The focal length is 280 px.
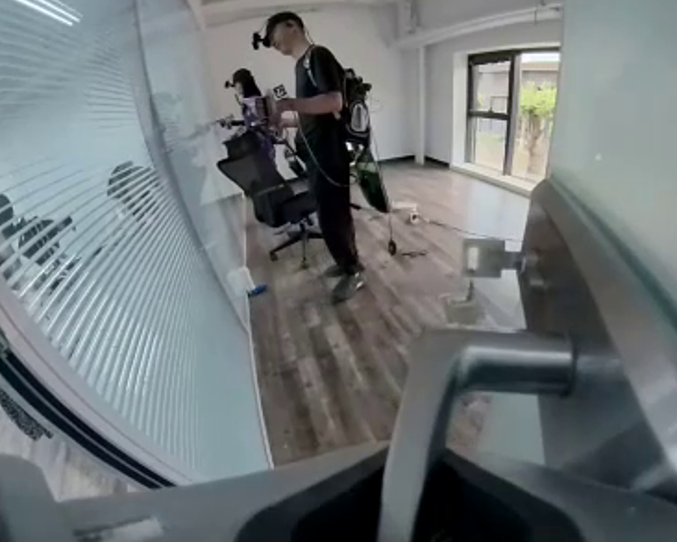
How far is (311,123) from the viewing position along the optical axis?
1.53 m

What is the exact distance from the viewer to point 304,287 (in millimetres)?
2000

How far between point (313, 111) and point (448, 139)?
314.3cm

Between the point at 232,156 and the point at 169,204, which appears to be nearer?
the point at 169,204

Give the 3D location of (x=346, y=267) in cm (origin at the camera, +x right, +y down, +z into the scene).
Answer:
(5.3, -2.6, 190.8)

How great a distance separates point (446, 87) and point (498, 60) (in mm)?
865

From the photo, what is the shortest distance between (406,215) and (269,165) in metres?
1.34

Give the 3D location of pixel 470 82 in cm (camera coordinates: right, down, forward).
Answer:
(174.5, -285.1, 340.5)

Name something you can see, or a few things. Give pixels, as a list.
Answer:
- steel lock plate [624,365]

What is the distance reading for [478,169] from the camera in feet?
11.53

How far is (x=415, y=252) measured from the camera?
2.13 meters

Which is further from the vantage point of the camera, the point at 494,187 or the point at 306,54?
the point at 494,187

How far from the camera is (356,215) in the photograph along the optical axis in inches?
112.62

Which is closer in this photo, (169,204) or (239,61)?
(169,204)

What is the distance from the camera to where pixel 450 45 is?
10.578 ft

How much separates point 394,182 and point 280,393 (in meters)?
3.04

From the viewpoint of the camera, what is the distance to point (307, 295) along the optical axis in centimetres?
192.8

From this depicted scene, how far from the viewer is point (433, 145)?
164.08 inches
